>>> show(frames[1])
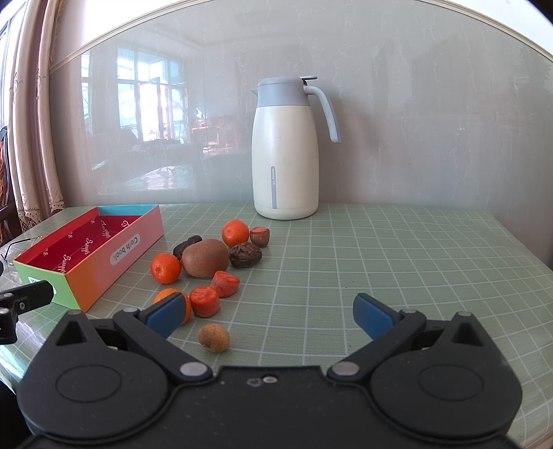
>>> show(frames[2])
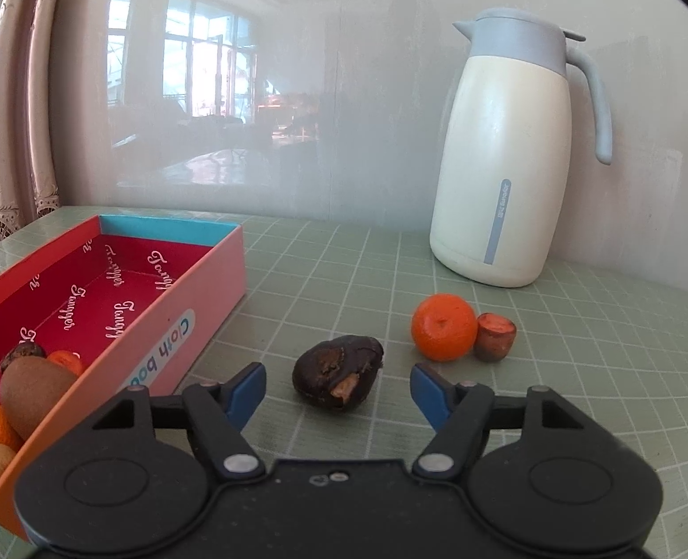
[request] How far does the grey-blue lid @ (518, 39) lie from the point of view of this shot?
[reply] 191 millimetres
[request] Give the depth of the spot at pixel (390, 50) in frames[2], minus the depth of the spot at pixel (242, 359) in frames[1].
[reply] 119 millimetres
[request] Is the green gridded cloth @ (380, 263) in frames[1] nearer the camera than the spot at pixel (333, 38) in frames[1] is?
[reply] yes
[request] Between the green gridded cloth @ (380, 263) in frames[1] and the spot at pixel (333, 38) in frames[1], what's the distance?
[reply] 461 millimetres
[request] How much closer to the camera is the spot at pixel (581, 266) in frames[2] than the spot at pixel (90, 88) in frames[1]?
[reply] 195 millimetres
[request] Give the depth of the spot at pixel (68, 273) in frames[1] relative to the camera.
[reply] 213 millimetres
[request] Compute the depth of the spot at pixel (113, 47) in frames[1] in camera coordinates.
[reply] 477 millimetres
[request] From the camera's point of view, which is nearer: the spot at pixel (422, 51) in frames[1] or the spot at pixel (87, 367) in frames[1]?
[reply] the spot at pixel (87, 367) in frames[1]
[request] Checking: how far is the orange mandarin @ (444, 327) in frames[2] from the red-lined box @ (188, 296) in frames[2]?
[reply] 142 millimetres
